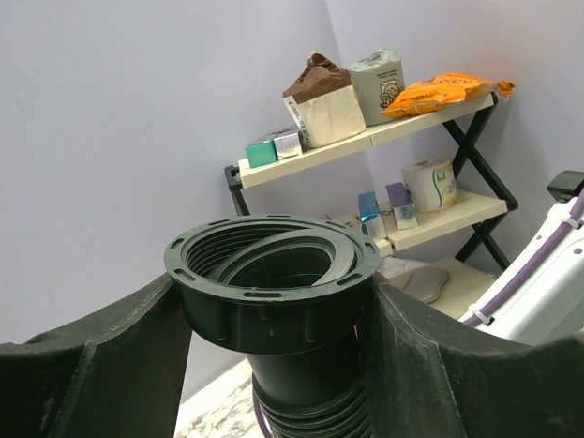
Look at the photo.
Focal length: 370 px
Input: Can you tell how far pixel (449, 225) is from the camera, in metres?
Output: 0.690 m
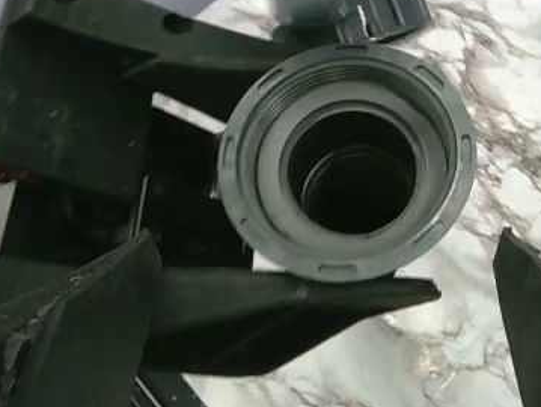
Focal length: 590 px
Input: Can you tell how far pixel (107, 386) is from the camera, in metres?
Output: 0.123 m
